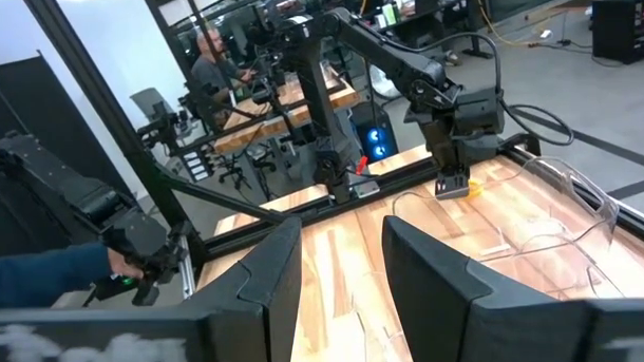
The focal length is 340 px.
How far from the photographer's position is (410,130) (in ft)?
10.019

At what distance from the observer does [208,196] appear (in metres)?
0.743

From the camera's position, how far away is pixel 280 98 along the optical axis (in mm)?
1839

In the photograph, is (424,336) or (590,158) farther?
(590,158)

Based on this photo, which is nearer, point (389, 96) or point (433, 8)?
point (389, 96)

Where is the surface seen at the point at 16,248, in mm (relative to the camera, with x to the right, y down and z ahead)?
(-2194, 485, 2407)

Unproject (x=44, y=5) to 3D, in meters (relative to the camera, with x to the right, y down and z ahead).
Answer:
(-0.468, -0.296, 0.561)

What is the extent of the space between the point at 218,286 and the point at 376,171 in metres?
0.836

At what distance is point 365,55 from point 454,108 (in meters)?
0.170

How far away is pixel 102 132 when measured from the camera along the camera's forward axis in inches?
135.10

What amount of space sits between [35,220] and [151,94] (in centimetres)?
160.6

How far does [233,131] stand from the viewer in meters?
1.857

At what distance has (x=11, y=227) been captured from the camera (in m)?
2.412

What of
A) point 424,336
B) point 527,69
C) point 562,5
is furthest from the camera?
point 562,5

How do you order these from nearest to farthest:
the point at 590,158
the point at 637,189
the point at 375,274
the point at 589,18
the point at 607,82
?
1. the point at 375,274
2. the point at 637,189
3. the point at 590,158
4. the point at 607,82
5. the point at 589,18

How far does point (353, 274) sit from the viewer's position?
0.603 meters

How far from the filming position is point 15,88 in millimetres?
2751

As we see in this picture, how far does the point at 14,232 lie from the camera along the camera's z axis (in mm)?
2422

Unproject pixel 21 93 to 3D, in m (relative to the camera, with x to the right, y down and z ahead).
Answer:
(-2.512, -0.732, 2.785)

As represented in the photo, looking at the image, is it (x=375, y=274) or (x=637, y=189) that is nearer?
(x=375, y=274)

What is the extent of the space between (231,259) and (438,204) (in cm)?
46.8

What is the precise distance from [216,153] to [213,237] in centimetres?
113.6

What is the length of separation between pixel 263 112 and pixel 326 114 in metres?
1.262
